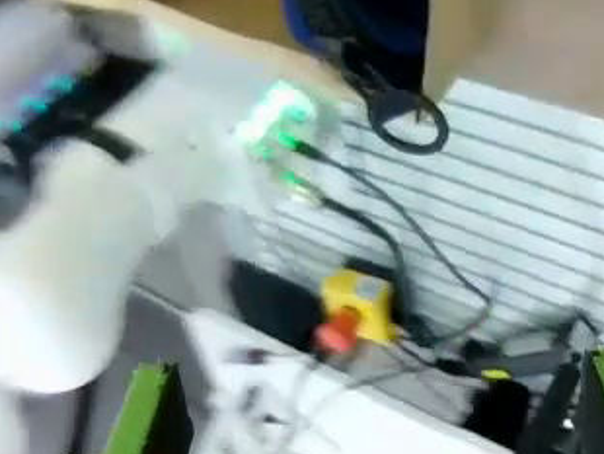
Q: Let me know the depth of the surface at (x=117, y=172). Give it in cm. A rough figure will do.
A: 58
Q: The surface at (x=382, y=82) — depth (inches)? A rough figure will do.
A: 12
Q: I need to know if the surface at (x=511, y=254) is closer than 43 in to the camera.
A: yes
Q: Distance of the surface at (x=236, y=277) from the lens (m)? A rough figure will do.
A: 1.05
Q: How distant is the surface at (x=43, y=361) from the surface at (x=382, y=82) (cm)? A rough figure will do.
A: 34
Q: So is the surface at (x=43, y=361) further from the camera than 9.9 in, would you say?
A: yes
